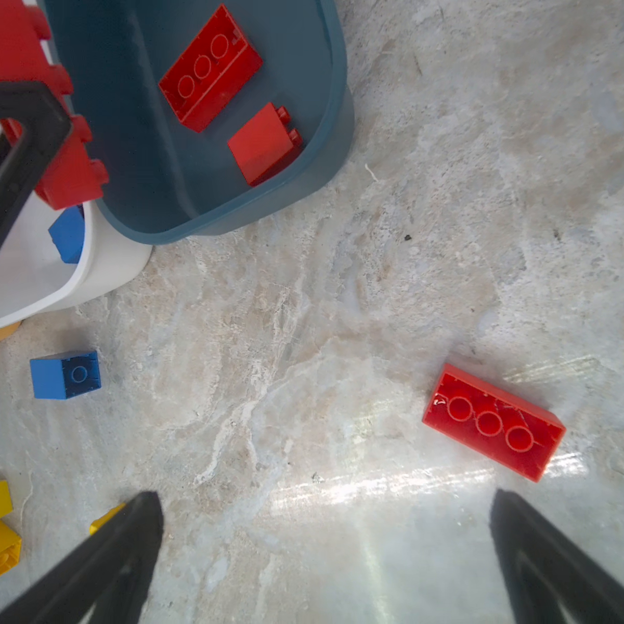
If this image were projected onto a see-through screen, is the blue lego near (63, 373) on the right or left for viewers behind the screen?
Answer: right
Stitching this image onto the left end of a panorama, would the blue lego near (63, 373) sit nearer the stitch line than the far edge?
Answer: no
